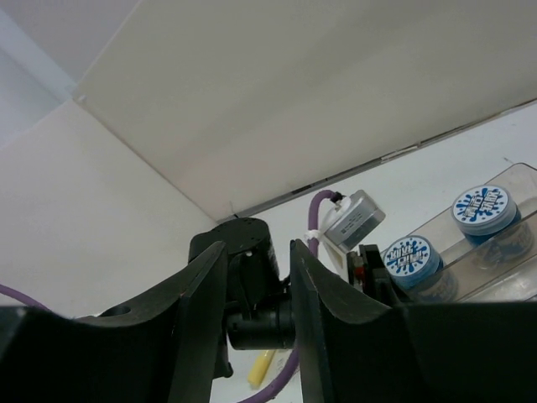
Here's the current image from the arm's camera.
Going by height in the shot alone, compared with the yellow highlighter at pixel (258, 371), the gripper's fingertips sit higher.
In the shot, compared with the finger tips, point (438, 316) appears lower.
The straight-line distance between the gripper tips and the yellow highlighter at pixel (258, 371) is 443 millimeters.
